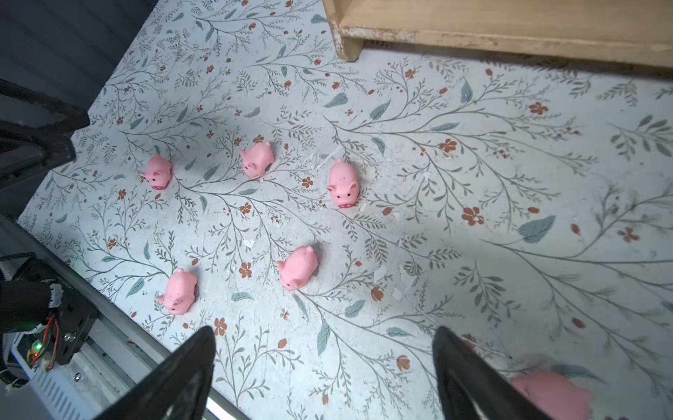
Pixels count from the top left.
Input: On which side, left or right, of the fingers is the pink pig at column 178, row 298?
Output: left
Input: Determine if the end effector, advanced 10 centimeters along its pointing direction, would still be short of the pink pig at column 178, row 298. Write 1 for yes and 0 for no.
Output: 1
